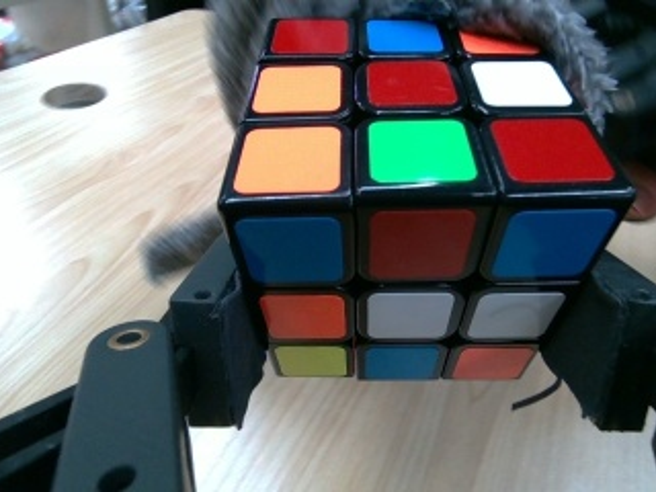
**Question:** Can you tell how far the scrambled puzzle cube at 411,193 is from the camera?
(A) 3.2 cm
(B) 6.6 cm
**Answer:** (B) 6.6 cm

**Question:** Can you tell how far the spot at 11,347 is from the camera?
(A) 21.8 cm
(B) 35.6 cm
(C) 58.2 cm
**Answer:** (A) 21.8 cm

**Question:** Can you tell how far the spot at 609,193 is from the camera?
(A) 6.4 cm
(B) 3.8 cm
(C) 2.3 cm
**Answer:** (A) 6.4 cm

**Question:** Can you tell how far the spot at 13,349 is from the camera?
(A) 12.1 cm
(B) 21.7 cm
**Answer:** (B) 21.7 cm

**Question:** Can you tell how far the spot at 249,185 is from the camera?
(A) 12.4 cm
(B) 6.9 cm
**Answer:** (B) 6.9 cm

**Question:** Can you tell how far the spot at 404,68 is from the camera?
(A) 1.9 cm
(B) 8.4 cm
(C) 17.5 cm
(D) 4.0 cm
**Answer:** (B) 8.4 cm

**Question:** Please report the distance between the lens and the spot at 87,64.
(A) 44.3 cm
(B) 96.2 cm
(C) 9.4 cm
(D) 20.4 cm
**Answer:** (A) 44.3 cm

